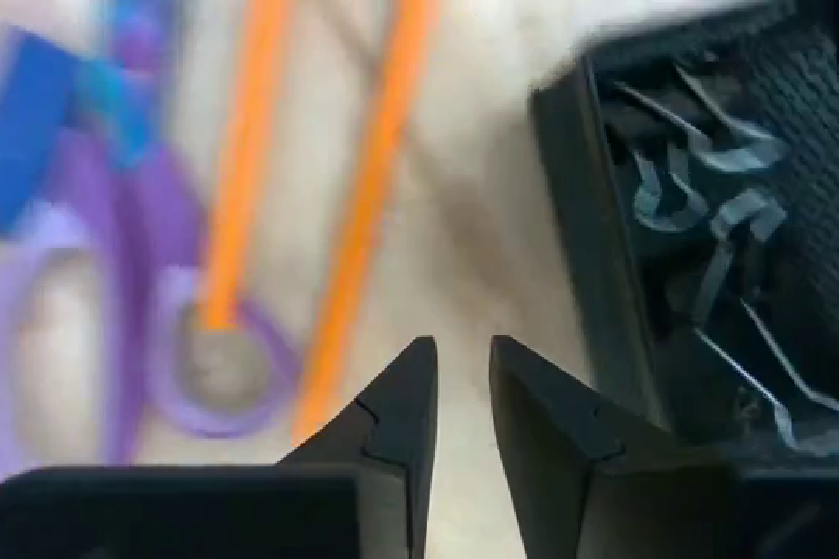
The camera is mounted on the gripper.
Input: If the photo were rotated 360 degrees, which side would the purple-handled scissors seen at x=86, y=325 end up on, left or right?
Output: left
Input: Is the strip of image to the left of the purple-handled scissors seen at x=86, y=325 narrower than the strip to its right?
Output: yes
